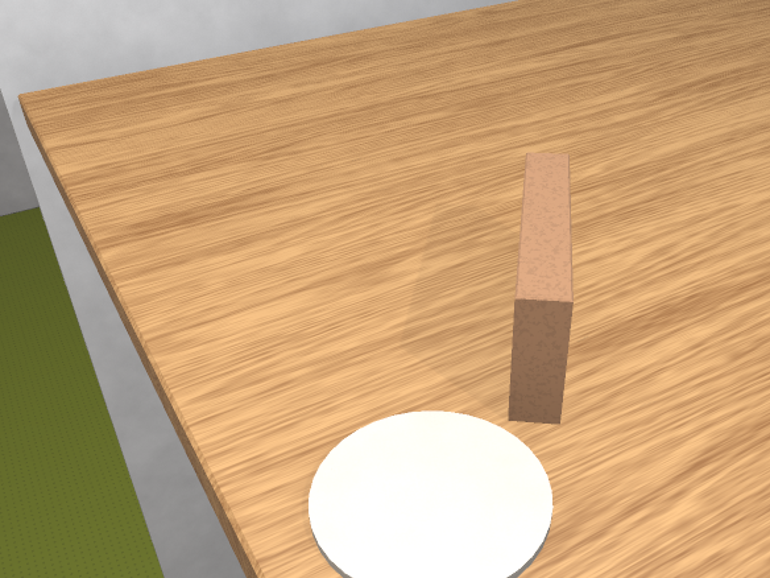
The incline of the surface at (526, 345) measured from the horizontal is 90°.
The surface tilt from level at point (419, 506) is 0°.
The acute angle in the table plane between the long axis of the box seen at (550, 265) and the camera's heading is 12°.
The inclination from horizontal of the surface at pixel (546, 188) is 0°.
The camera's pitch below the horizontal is 34°.
